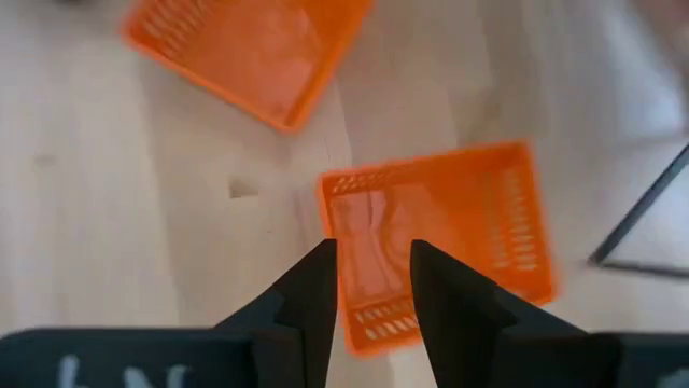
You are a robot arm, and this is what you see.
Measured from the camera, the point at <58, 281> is 0.22 m away.
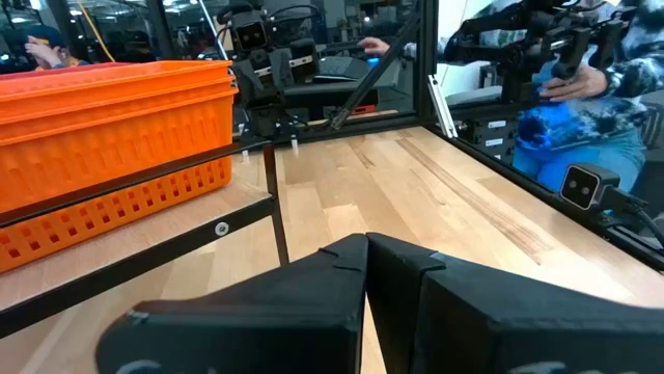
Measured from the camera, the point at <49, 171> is 0.15 m away.
